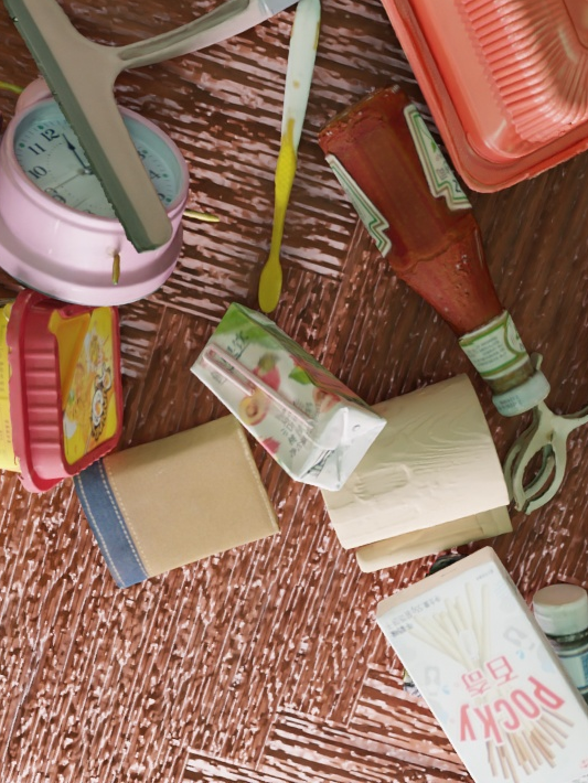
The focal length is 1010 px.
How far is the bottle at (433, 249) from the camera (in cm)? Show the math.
Edge pixels: (352, 105), (530, 411)
Actual size ≈ 20.9 cm
Size in the image = √((530 − 352)² + (411 − 105)²) = 354 px
Distance = focal length × actual size / size in the image = 1010 × 20.9 / 354 = 59.6 cm
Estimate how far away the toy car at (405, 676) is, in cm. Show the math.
Edge pixels: (450, 550), (405, 690)
Actual size ≈ 9.7 cm
Size in the image = √((450 − 405)² + (690 − 550)²) = 147 px
Distance = focal length × actual size / size in the image = 1010 × 9.7 / 147 = 66.6 cm
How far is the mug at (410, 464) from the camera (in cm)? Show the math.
Edge pixels: (324, 506), (496, 450)
Actual size ≈ 11.3 cm
Size in the image = √((496 − 324)² + (506 − 450)²) = 181 px
Distance = focal length × actual size / size in the image = 1010 × 11.3 / 181 = 63.1 cm
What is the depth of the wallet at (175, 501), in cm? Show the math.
Edge pixels: (91, 530), (258, 471)
Actual size ≈ 11.5 cm
Size in the image = √((258 − 91)² + (530 − 471)²) = 177 px
Distance = focal length × actual size / size in the image = 1010 × 11.5 / 177 = 65.6 cm
